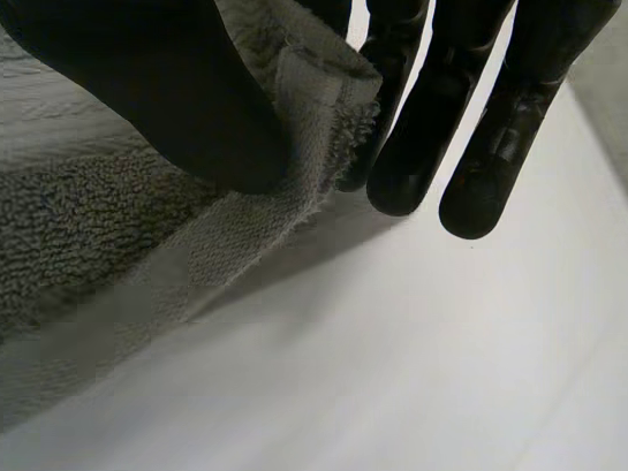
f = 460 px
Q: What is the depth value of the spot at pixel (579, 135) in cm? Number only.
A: 52.8
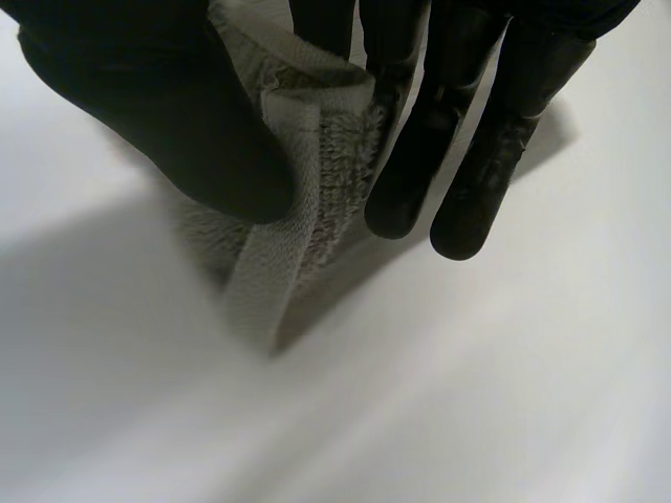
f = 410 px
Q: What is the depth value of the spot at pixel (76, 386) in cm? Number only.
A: 18.6
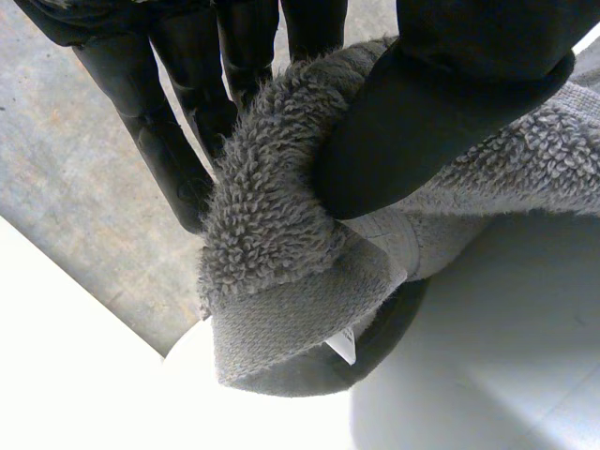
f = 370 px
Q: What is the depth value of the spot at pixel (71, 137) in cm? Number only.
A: 59.5
